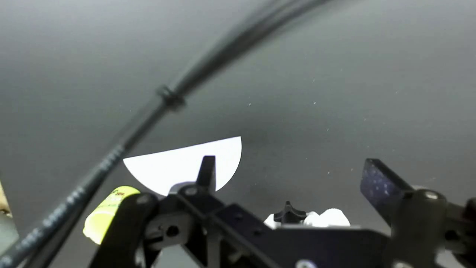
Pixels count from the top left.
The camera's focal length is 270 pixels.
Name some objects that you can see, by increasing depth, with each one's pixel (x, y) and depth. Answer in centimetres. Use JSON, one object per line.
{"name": "yellow plastic bottle", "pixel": [96, 224], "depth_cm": 54.4}
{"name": "white object", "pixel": [158, 172], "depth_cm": 59.4}

